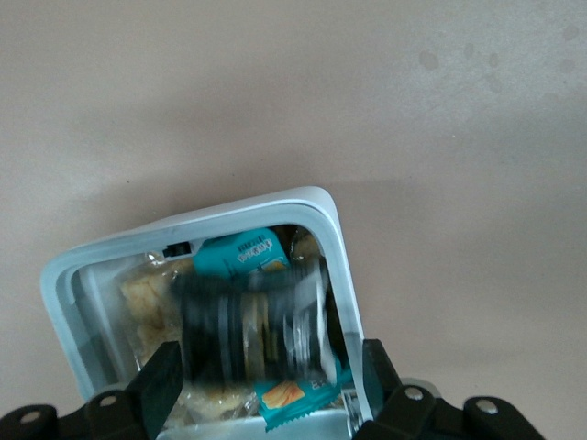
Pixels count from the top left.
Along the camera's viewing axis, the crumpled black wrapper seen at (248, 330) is 16.8 centimetres out.
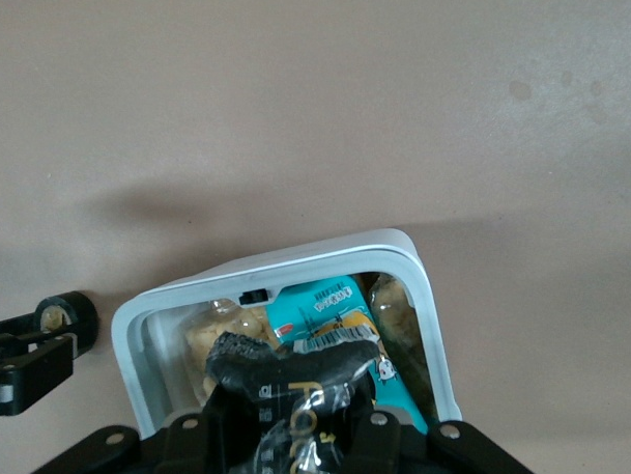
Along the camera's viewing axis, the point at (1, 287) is 36.0 centimetres out.
